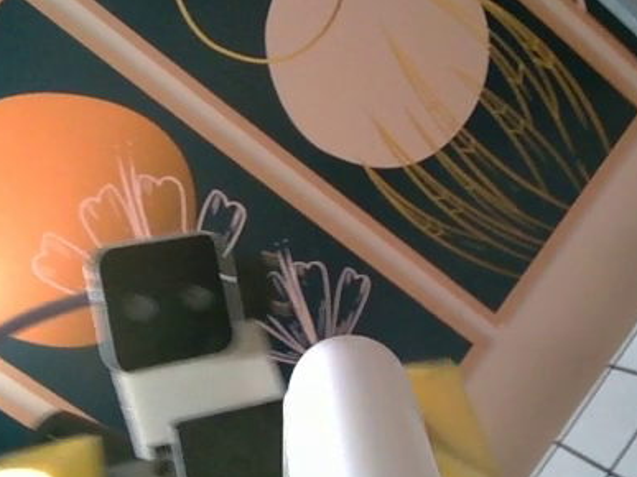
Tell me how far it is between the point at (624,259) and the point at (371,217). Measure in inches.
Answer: approximately 12.3in
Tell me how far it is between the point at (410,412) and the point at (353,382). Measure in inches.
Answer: approximately 0.4in
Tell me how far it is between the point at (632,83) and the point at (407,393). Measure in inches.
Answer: approximately 31.2in
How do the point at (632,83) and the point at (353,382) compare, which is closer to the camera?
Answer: the point at (353,382)
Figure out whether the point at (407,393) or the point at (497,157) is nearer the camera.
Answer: the point at (407,393)
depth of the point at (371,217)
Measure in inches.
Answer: approximately 28.7in
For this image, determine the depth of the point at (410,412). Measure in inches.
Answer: approximately 3.8in
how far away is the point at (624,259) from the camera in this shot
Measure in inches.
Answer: approximately 29.7in
